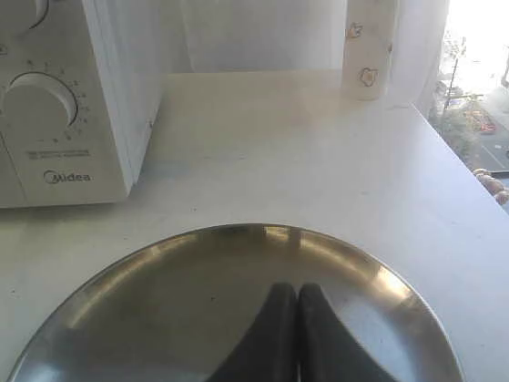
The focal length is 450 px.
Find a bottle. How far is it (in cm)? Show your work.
Position in the image: (371, 18)
Edge pixels: (344, 47), (391, 51)
Span in pixels = √((391 − 344)² + (51 − 47)²) = 47 px
Real span ≈ 6.3 cm
Depth = focal length × real span / span in pixels = 450 × 6.3 / 47 = 60.3 cm
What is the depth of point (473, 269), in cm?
36.6
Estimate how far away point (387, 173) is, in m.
0.49
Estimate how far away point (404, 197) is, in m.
0.45
